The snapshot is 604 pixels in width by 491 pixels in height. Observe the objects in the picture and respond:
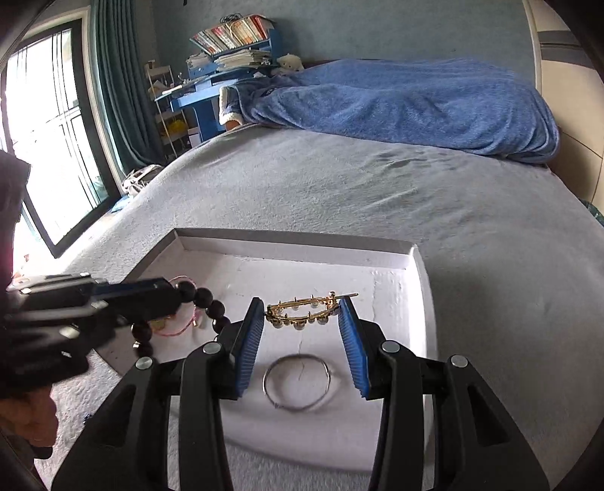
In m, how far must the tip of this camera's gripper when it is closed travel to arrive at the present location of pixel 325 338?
0.06

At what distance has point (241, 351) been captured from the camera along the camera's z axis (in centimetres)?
8.0

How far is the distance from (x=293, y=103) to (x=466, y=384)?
3.149ft

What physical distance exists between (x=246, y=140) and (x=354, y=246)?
68.2 cm

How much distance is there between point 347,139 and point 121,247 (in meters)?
0.69

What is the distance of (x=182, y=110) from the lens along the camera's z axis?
1719 mm

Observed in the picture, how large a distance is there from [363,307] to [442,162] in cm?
48.7

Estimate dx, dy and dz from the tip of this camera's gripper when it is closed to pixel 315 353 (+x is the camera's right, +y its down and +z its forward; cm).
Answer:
(1.1, 4.6, 3.9)

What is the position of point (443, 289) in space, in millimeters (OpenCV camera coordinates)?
(146, 42, 200)

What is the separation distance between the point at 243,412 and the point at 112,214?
1.97 meters

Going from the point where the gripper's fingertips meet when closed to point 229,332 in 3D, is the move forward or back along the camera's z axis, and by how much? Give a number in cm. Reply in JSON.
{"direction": "back", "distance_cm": 3.8}

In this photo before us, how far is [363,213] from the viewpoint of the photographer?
0.33 meters

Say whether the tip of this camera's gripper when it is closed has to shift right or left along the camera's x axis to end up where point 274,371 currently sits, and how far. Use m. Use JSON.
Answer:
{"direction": "left", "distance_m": 0.020}

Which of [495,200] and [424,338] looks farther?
[495,200]

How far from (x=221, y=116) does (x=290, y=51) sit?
93.2cm

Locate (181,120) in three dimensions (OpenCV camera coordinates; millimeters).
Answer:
(-1115, -1202, 1746)

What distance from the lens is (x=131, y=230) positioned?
0.36m

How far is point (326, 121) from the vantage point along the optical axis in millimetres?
761

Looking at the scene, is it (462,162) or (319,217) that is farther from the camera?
(462,162)

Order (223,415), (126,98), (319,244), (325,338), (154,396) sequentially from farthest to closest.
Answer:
1. (126,98)
2. (319,244)
3. (325,338)
4. (223,415)
5. (154,396)

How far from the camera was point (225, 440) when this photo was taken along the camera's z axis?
0.384ft

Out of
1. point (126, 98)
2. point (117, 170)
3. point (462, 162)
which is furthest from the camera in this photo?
point (117, 170)

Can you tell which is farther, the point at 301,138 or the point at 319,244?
the point at 301,138

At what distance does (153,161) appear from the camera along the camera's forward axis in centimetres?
164.2

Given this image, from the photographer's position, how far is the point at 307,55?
1.20m

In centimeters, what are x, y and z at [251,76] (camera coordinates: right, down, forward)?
(-27.0, -95.8, 102.6)

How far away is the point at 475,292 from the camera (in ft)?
0.61
